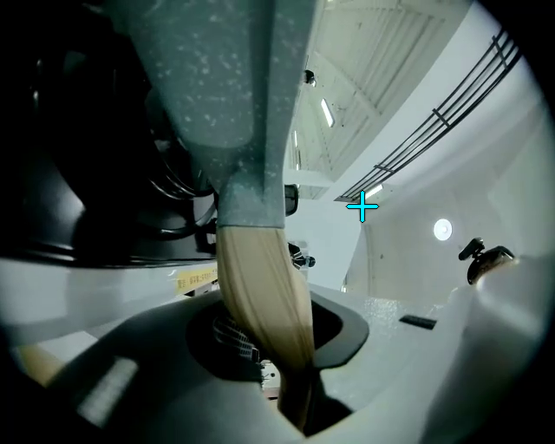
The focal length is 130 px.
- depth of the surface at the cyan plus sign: 5.08 meters
